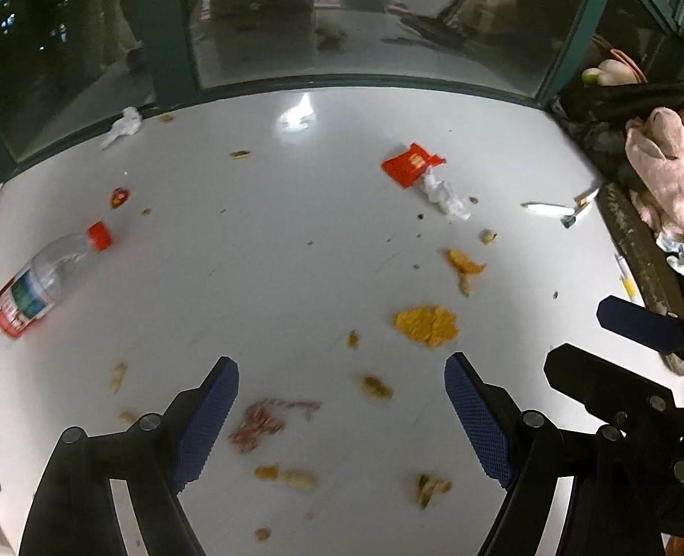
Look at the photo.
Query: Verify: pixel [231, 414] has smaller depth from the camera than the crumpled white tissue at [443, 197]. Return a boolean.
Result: true
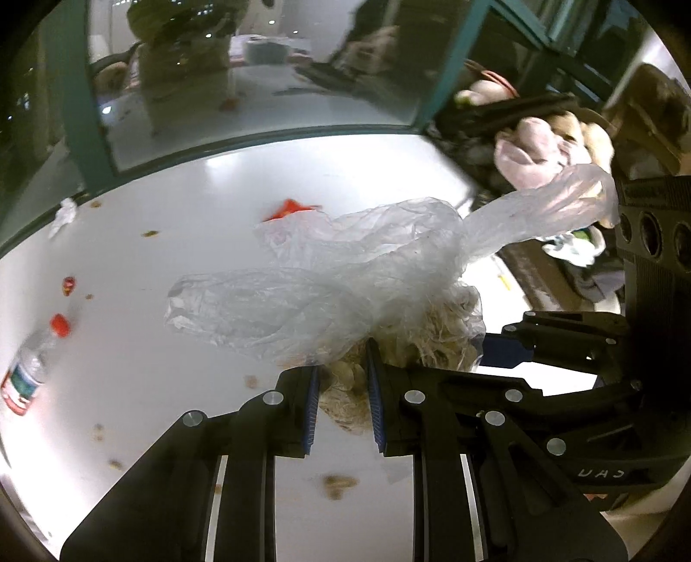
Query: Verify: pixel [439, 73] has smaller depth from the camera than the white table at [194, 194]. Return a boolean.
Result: false
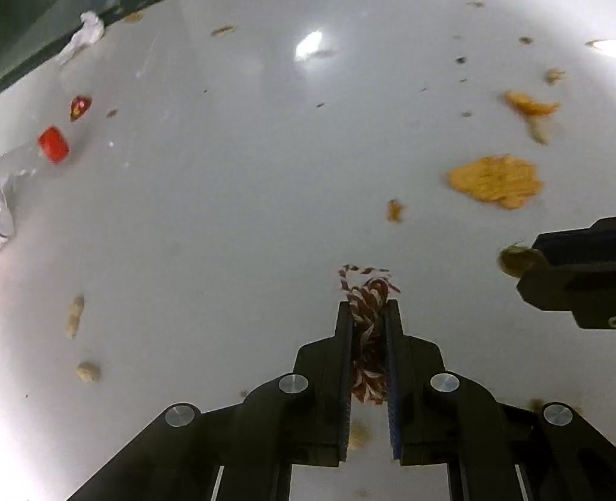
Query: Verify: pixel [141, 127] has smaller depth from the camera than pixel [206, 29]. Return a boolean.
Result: true
